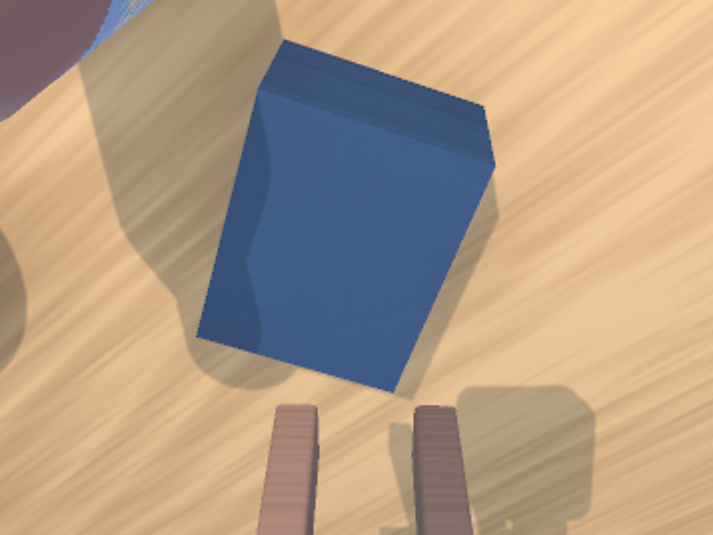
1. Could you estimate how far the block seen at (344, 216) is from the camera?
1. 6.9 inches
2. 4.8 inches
1
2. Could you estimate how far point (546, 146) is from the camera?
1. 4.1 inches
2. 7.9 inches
2
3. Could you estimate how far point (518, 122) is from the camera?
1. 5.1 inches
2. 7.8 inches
2
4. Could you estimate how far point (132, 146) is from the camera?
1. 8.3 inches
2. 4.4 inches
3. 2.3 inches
1
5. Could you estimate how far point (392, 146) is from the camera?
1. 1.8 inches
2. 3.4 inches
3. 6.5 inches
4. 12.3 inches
3
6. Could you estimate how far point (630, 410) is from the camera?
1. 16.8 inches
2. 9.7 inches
2
